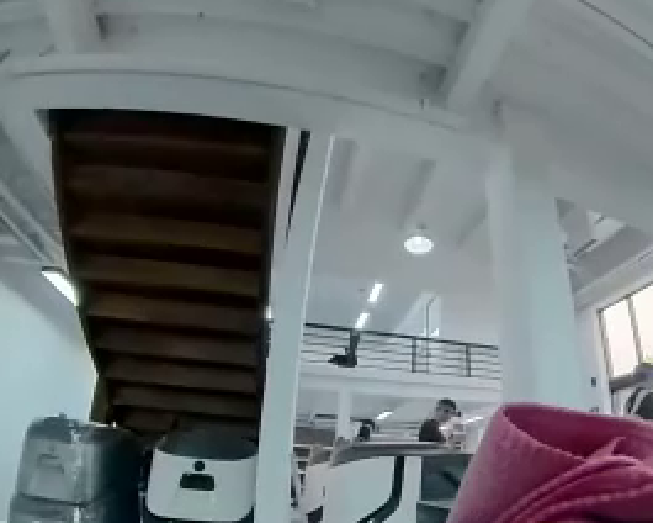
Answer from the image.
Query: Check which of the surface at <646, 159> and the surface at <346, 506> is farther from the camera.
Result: surface at <646, 159>
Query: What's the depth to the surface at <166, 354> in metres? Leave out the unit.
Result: 2.56
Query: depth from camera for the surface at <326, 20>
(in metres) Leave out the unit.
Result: 1.56
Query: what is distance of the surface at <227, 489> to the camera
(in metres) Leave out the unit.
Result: 1.57
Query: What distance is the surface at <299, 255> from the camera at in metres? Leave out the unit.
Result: 1.44
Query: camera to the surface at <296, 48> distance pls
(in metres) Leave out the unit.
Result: 1.64
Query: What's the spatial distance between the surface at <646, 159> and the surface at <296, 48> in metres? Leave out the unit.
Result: 1.96
